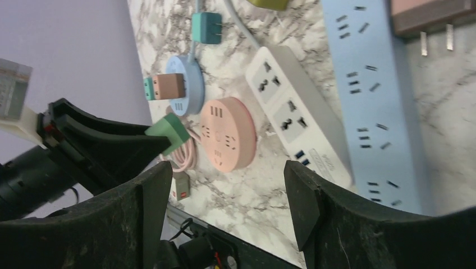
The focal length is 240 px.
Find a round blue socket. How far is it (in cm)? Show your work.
Position in the image: (187, 105)
Edges: (182, 55), (189, 114)
Span in the image = sqrt((189 - 182)^2 + (114 - 55)^2) = 59 px
Actual span ≈ 10.0 cm
Distance from the camera = focal length * actual span / span in the image = 240 * 10.0 / 59 = 40.7 cm
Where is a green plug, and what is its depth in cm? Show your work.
Position in the image: (169, 128)
Edges: (158, 121), (178, 147)
Span in the image = sqrt((178 - 158)^2 + (147 - 121)^2) = 33 px
Actual span ≈ 4.3 cm
Distance from the camera = focal length * actual span / span in the image = 240 * 4.3 / 33 = 31.3 cm
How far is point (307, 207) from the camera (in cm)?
10.4
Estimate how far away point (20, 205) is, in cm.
23.4
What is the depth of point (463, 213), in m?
0.037
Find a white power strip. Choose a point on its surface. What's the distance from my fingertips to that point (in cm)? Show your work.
Where the fingertips would meet: at (228, 166), depth ≈ 14.9 cm
White power strip: at (306, 123), depth ≈ 22.0 cm
Forward = object depth - fingertip depth = 22.0 - 14.9 = 7.1 cm
Right of the fingertips ≈ 6.7 cm
Down from the fingertips ≈ -3.0 cm
Distance = sqrt(forward^2 + right^2 + down^2) = sqrt(7.1^2 + 6.7^2 + (-3.0)^2) = 10.2 cm
